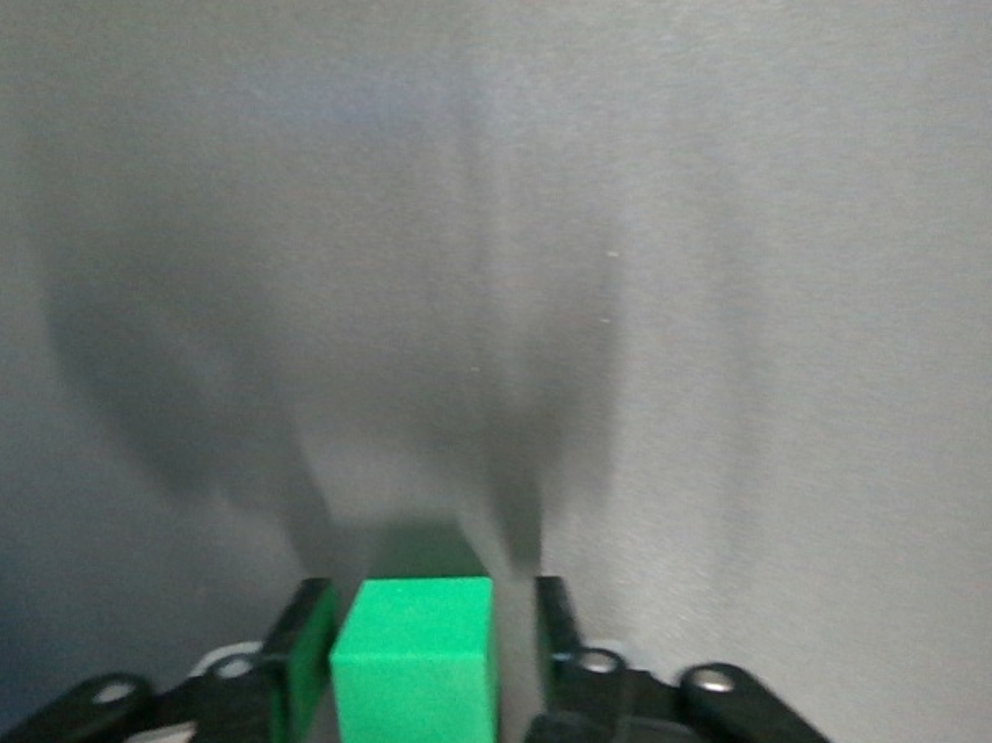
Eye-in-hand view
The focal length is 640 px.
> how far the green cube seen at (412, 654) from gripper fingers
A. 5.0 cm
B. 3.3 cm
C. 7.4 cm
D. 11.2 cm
B
